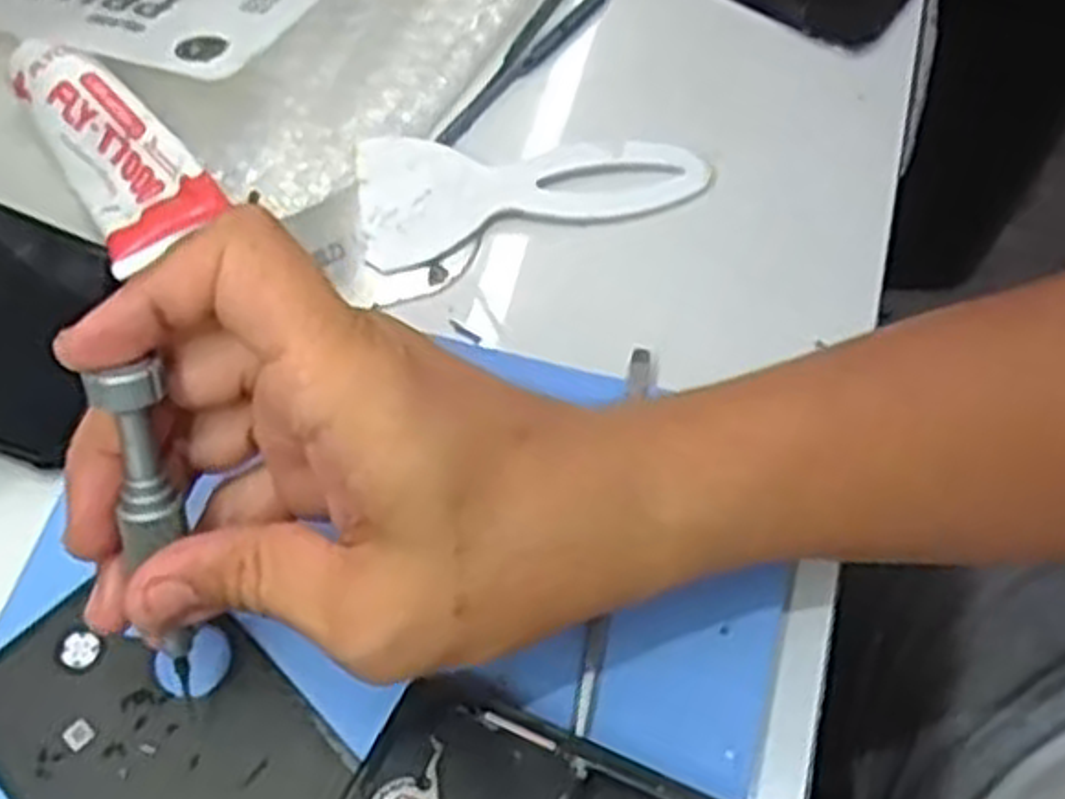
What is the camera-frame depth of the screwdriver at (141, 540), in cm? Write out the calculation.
Edge pixels: (115, 369), (188, 694)
True span across the line of sight ≈ 8.5 cm
Span in pixels = √((188 − 115)² + (694 − 369)²) = 333 px
Focal length ≈ 1220 px
Distance from the camera = focal length × true span ÷ span in pixels = 1220 × 8.5 ÷ 333 = 31.1 cm
